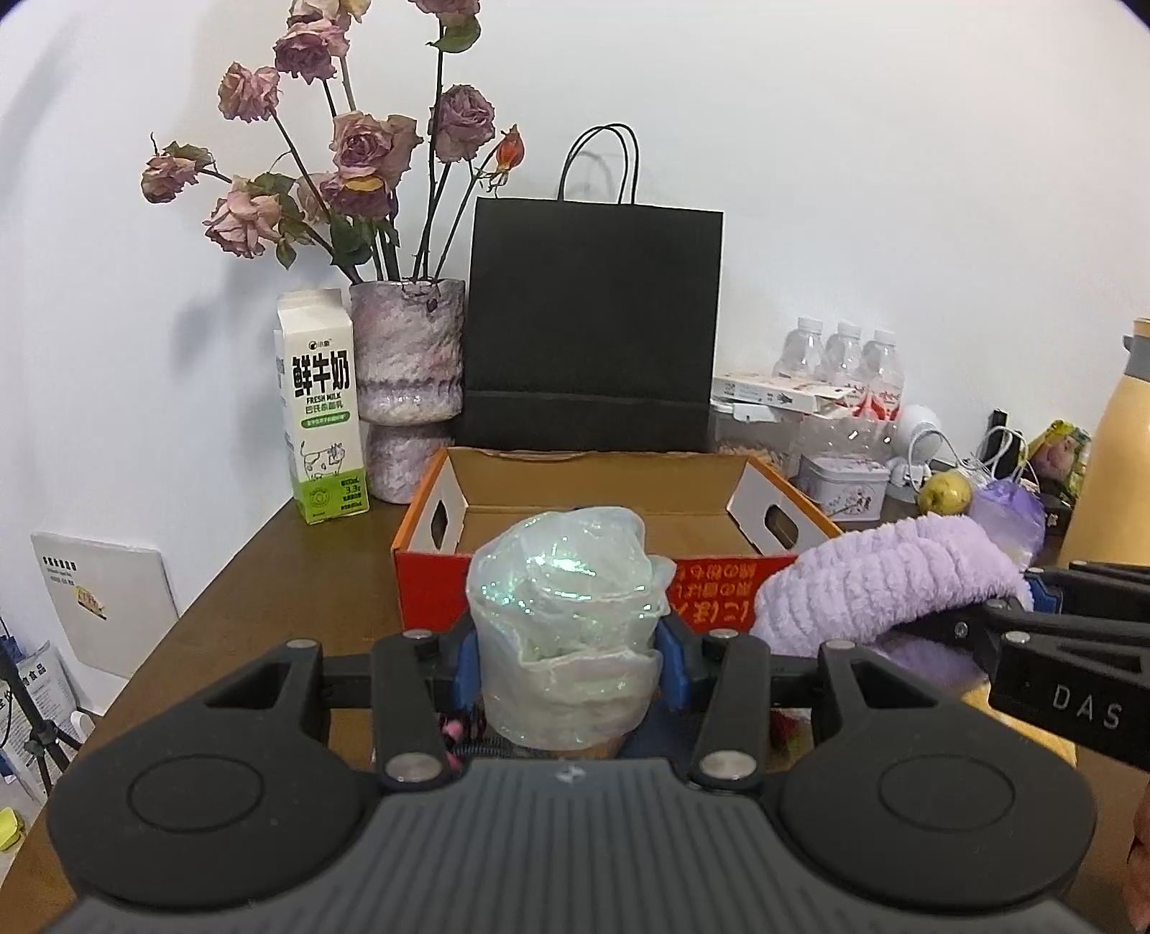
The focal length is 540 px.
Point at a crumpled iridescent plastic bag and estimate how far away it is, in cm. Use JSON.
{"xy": [567, 617], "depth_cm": 11.1}
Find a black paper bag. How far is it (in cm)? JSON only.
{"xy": [592, 331], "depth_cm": 52.3}
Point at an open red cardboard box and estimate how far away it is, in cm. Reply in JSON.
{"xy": [430, 567], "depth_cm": 32.6}
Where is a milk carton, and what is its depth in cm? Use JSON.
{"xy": [320, 401], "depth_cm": 48.0}
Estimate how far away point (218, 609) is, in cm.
35.4
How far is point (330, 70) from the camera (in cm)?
31.7
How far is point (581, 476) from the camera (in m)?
0.55
